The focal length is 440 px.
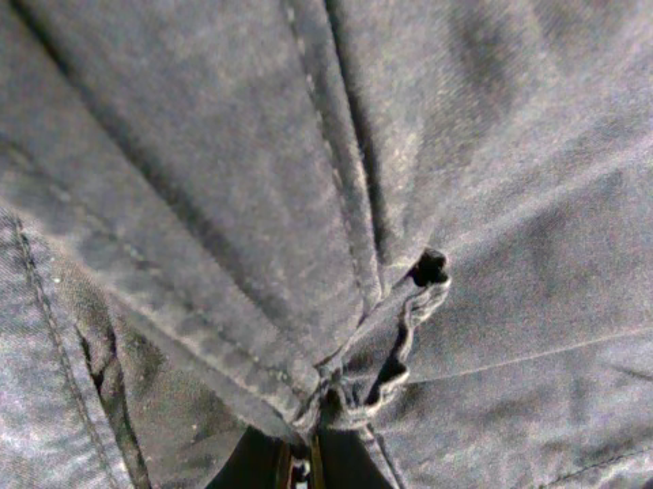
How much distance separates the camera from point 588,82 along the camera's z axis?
11.7 cm

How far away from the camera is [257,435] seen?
6.8cm

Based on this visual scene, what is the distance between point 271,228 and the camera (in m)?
0.104

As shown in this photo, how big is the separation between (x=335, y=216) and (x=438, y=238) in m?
0.032

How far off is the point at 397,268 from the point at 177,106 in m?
0.067

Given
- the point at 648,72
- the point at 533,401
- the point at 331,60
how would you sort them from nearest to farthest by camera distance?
the point at 331,60 → the point at 648,72 → the point at 533,401

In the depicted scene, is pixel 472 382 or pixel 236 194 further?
pixel 472 382

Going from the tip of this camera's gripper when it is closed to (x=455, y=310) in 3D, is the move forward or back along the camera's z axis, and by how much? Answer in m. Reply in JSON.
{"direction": "forward", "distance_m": 0.035}

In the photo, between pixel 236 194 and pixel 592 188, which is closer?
pixel 236 194

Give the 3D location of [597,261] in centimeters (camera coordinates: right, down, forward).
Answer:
(8.1, 0.5, 13.5)

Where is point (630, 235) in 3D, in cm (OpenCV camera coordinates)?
(9.0, -0.3, 13.4)

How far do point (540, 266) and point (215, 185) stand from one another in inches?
3.81

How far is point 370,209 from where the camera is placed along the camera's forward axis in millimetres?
112

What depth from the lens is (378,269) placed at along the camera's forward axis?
11.7 centimetres

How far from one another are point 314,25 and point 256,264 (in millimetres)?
55

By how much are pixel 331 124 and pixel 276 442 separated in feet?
0.225

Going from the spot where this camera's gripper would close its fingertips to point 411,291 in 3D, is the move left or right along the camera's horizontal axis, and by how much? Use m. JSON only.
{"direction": "right", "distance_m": 0.029}

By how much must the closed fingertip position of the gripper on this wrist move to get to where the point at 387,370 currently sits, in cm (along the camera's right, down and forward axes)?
(2.2, 0.1, 2.7)

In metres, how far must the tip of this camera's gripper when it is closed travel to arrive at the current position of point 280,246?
0.036

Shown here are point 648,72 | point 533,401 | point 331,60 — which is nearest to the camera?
point 331,60

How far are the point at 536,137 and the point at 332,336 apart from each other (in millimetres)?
75

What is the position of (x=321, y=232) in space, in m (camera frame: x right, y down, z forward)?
(-0.001, -0.003, 0.109)

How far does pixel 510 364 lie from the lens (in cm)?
14.1

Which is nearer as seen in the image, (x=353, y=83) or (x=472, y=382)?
(x=353, y=83)

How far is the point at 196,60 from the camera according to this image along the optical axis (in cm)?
8.7

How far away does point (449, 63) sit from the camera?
0.107 meters

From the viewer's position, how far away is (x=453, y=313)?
130 mm
